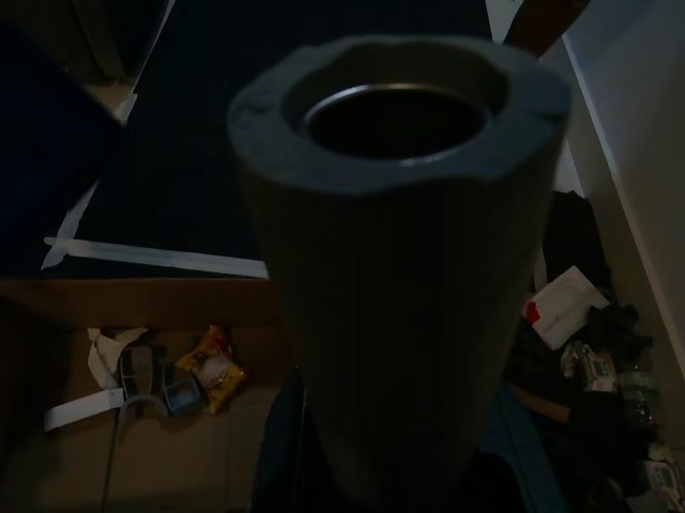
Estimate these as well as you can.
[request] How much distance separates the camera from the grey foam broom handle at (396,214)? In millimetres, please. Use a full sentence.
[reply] The grey foam broom handle at (396,214) sits 40 millimetres from the camera.
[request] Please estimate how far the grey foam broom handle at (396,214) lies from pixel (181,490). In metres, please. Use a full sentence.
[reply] The grey foam broom handle at (396,214) and pixel (181,490) sit about 0.68 metres from each other.
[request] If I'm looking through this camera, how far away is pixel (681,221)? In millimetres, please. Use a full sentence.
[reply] The range from the camera to pixel (681,221) is 773 millimetres.
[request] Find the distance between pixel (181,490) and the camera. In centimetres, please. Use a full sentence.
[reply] Measured from the camera, pixel (181,490) is 59 centimetres away.
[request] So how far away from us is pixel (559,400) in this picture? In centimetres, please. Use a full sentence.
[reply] In camera coordinates, pixel (559,400) has a depth of 75 centimetres.
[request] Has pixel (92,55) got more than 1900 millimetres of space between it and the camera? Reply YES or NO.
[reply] NO
